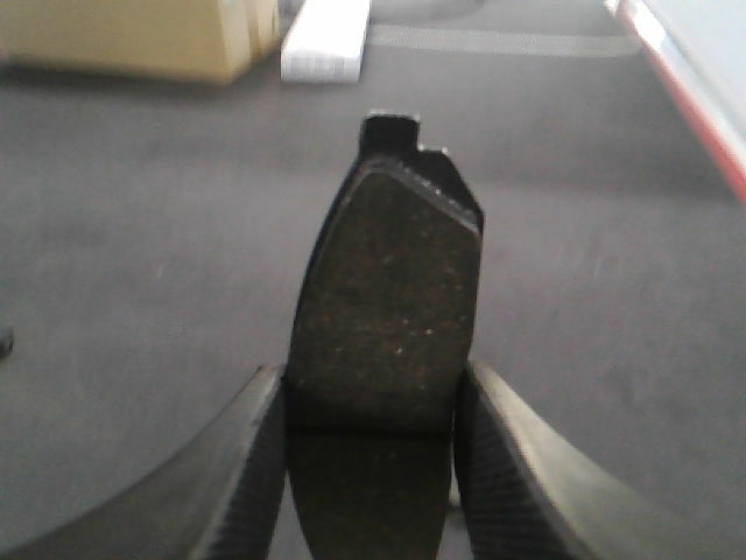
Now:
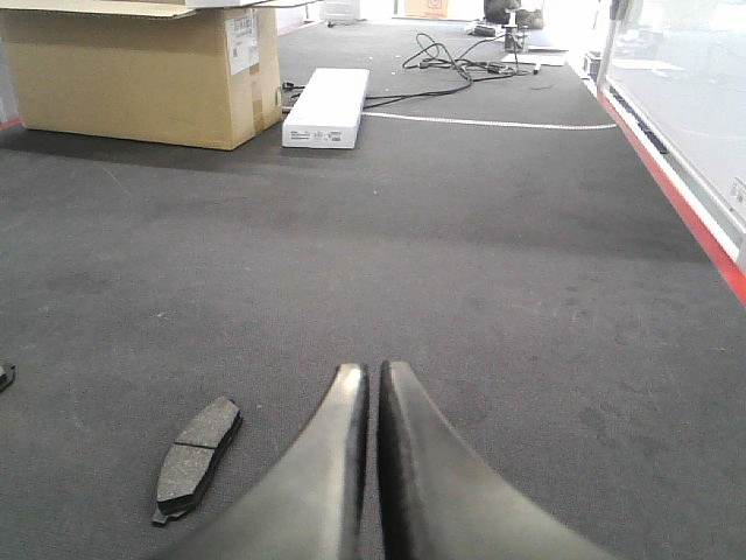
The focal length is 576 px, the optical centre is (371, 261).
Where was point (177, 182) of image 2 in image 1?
[172, 119]
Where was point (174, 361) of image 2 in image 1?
[178, 323]
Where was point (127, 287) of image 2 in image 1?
[125, 240]
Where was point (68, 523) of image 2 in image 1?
[76, 503]
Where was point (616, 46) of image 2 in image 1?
out of view
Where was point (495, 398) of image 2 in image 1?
[515, 359]
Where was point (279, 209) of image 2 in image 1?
[281, 149]
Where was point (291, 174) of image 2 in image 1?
[293, 108]
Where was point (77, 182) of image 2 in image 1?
[66, 121]
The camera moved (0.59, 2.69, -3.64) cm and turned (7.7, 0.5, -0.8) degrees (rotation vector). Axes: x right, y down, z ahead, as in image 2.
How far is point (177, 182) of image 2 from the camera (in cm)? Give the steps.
Match in image 1: (172, 119)
Lens distortion: small
Without the rotation = (172, 119) rotated by (-7.7, -0.5, 0.8) degrees = (173, 196)
Shift in y = 196 − 182 = 14 px
Pixels from centre = 196 − 261 = -65 px
Depth = (focal length × move down − pixels from centre × move ahead) ÷ shift = (576 × 2.69 − (-65) × (-3.64)) ÷ 14 = (1549.44 − 236.6) ÷ 14 = 1312.84 ÷ 14 = 93.8 cm
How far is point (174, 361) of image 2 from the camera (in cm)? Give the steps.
Match in image 1: (178, 323)
Lens distortion: small
Without the rotation = (178, 323) rotated by (-7.7, -0.5, 0.8) degrees = (166, 400)
Shift in y = 400 − 361 = 39 px
Pixels from centre = 400 − 261 = 139 px
Depth = (focal length × move down − pixels from centre × move ahead) ÷ shift = (576 × 2.69 − 139 × (-3.64)) ÷ 39 = (1549.44 − (-505.96)) ÷ 39 = 2055.4 ÷ 39 = 52.7 cm
